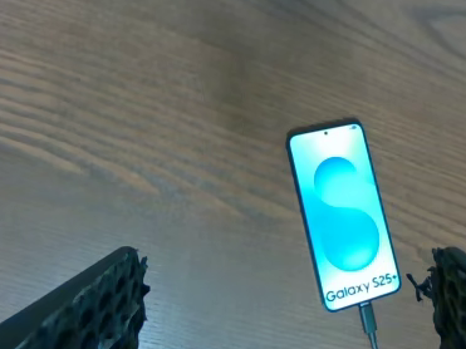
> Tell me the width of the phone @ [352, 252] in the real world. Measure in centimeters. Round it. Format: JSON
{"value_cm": 7}
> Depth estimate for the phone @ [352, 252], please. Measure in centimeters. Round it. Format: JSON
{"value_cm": 36}
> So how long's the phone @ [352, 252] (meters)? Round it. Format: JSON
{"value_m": 0.16}
